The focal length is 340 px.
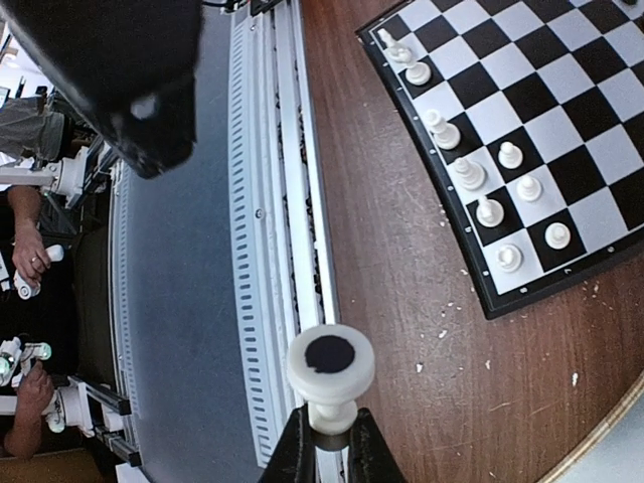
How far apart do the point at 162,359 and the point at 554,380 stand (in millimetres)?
497

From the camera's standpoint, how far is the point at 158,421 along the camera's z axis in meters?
0.463

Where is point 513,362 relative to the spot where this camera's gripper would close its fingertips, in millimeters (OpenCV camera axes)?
(126, 30, 108)

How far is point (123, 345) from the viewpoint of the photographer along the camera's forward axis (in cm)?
55.9

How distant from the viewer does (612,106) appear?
15.8 cm

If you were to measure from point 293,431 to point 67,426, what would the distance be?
3.143 feet

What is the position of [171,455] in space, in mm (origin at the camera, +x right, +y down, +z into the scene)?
(-251, 350, 437)

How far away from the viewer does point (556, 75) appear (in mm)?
181

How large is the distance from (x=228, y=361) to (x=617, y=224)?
1.262 ft

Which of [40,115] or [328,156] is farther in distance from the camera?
[40,115]

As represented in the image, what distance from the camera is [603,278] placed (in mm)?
170

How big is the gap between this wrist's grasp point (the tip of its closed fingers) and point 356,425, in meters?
0.015

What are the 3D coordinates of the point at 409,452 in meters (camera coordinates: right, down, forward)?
(0.066, 0.173, 0.234)

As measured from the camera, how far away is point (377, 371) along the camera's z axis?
261 millimetres

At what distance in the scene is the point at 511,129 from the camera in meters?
0.201

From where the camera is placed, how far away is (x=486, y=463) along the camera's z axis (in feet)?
0.647

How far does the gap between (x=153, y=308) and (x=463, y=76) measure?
20.10 inches

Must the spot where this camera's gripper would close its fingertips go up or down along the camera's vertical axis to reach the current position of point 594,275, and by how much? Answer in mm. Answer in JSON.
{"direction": "up", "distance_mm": 32}

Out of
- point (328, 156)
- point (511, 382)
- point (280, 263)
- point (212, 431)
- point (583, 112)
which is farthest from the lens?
point (212, 431)

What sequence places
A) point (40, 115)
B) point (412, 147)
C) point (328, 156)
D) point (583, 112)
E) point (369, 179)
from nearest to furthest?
point (583, 112)
point (412, 147)
point (369, 179)
point (328, 156)
point (40, 115)

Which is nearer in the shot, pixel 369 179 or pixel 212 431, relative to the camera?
pixel 369 179

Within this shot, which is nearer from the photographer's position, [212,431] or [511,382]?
[511,382]

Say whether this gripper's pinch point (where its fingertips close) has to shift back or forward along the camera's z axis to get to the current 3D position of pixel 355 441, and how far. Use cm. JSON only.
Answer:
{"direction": "back", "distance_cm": 1.9}

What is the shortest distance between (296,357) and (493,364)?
19.7 cm

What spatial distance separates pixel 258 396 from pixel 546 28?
16.75 inches

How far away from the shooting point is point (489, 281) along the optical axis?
20.4 centimetres

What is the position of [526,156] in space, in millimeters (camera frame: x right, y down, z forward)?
(131, -54, 194)
